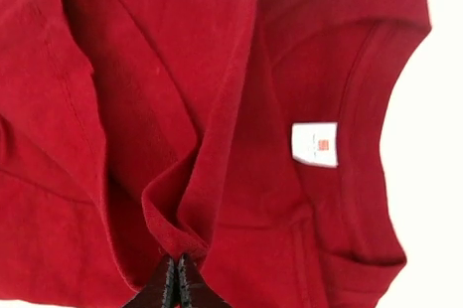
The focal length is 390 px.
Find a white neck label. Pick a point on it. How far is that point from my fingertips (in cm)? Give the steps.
Where the fingertips would meet: at (178, 256), depth ~ 14.9 cm
White neck label: at (314, 145), depth ~ 22.7 cm
Forward = object depth - fingertip depth = 22.7 - 14.9 = 7.8 cm
Right of the fingertips ~ 7.8 cm
Down from the fingertips ~ -5.5 cm
Straight-line distance = sqrt(forward**2 + right**2 + down**2) = sqrt(7.8**2 + 7.8**2 + (-5.5)**2) = 12.3 cm
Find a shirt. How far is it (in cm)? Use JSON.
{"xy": [5, 94], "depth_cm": 21.5}
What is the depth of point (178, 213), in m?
0.165
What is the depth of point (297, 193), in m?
0.235
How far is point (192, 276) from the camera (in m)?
0.119
